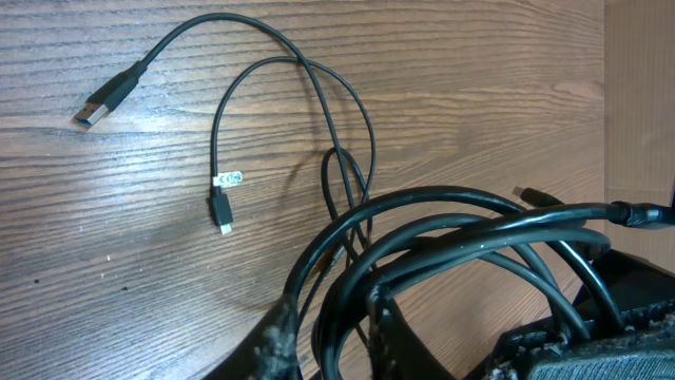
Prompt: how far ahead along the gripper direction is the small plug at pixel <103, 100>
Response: About 0.126 metres.

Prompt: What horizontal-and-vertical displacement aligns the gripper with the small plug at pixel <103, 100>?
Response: Move 0.133 metres left and 0.033 metres up.

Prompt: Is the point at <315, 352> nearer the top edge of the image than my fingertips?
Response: No.

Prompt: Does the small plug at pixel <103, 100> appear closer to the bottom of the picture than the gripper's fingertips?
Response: No.

